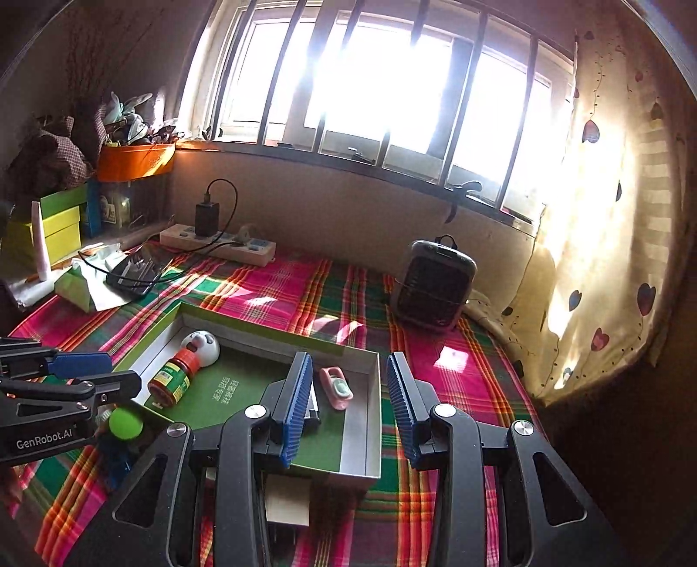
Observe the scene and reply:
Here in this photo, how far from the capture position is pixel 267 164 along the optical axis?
53.1 cm

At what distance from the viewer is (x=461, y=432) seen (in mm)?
65

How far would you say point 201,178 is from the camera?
1.819 ft

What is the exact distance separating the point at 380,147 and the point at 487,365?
464 mm

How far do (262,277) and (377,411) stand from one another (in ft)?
1.031

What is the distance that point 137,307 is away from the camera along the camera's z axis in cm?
28.8

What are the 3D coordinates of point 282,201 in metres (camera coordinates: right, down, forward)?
(-0.141, -0.202, 0.560)

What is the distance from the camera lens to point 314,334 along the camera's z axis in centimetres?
35.0

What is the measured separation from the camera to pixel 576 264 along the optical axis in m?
0.394

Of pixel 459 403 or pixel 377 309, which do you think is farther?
pixel 377 309

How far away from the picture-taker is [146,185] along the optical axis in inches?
18.71

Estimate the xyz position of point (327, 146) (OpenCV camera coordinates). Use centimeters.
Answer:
(-4.3, -32.8, 54.0)

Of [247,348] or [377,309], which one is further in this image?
[377,309]

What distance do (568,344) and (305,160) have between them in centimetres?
67.0

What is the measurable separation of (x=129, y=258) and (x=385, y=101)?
0.609 meters

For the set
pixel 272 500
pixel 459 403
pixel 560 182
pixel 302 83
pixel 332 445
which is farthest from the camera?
pixel 302 83

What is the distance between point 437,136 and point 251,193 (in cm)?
46.1

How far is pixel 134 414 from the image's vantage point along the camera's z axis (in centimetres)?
14.5

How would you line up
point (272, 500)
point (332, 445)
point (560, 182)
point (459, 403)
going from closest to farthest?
point (272, 500), point (332, 445), point (459, 403), point (560, 182)

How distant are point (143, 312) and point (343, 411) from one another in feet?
0.949

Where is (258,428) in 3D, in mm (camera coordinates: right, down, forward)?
(-27, 41, 71)

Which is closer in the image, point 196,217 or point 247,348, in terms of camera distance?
point 247,348

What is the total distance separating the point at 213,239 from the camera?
479mm
